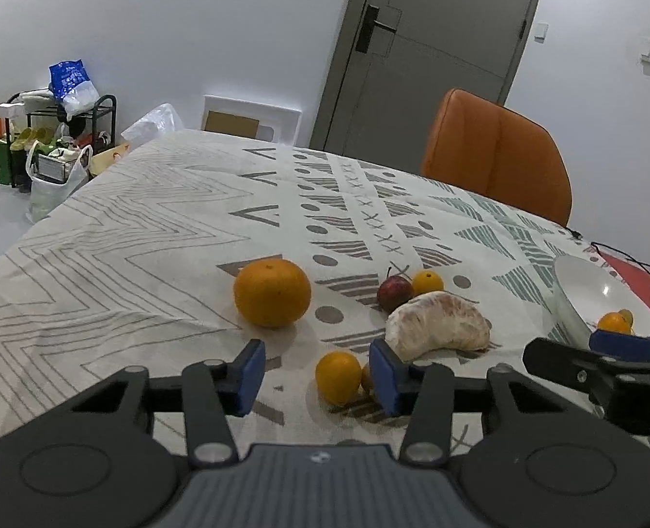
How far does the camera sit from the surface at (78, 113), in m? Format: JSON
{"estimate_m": 1.288}
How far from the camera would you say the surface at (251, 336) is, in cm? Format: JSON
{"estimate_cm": 19.9}
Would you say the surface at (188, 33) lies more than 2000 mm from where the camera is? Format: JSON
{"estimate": false}
